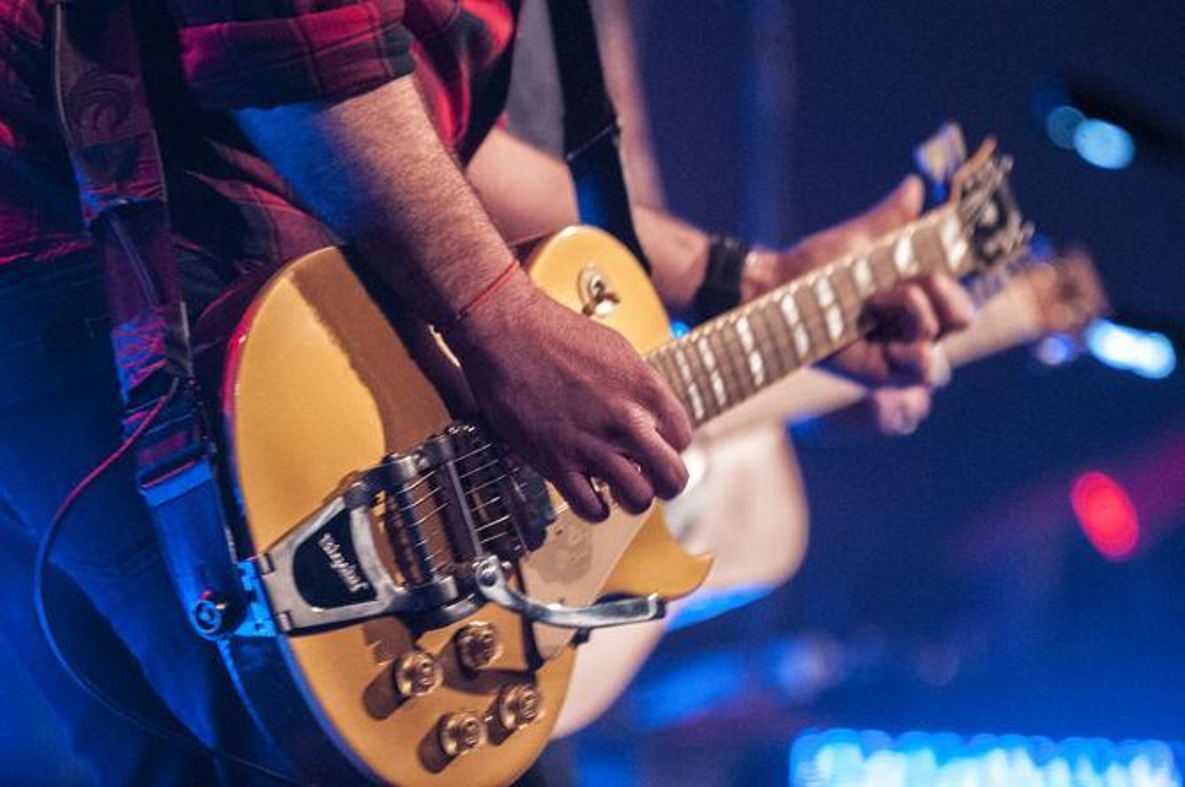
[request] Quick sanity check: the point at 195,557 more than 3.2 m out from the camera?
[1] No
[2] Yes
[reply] 1
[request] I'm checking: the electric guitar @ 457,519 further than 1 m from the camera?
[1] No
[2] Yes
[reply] 2
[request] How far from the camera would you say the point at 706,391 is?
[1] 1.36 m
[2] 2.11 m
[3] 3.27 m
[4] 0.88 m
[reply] 2
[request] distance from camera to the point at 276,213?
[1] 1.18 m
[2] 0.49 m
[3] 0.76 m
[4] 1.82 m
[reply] 4
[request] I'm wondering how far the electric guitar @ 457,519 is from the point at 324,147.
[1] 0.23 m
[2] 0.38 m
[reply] 2
